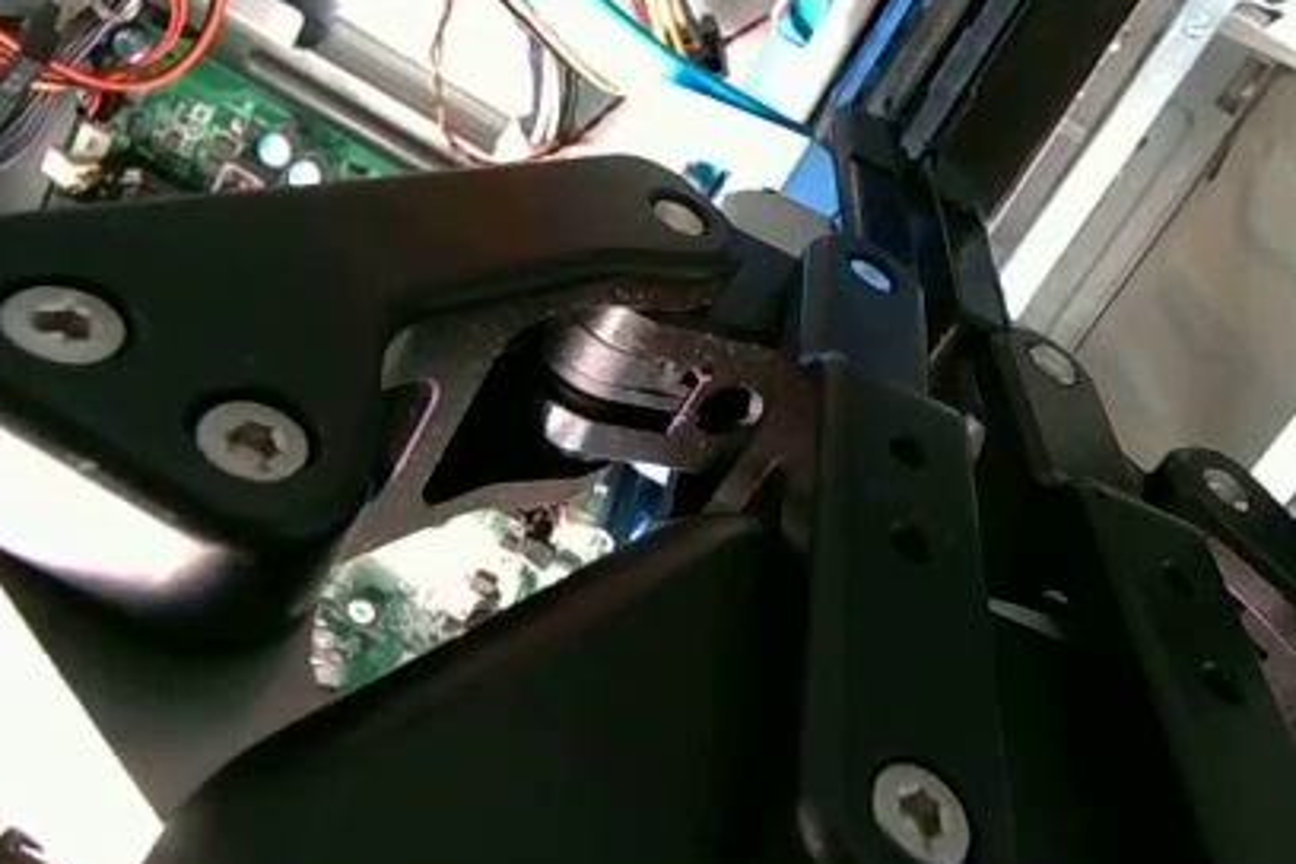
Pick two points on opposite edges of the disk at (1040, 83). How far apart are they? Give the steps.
Physical size ≈ 1.2 cm
Endpoints: (992, 56), (1069, 100)
Size in pixels = √((1069 − 992)² + (100 − 56)²) = 89 px
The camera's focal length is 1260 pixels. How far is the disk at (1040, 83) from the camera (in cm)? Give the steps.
Distance from the camera = focal length × physical size / size in pixels = 1260 × 1.2 / 89 = 17.0 cm
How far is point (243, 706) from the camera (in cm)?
6.9
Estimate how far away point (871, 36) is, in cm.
16.9
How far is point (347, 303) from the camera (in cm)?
8.3
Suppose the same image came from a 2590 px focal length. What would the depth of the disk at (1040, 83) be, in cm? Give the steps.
Distance from the camera = focal length × physical size / size in pixels = 2590 × 1.2 / 89 = 34.9 cm
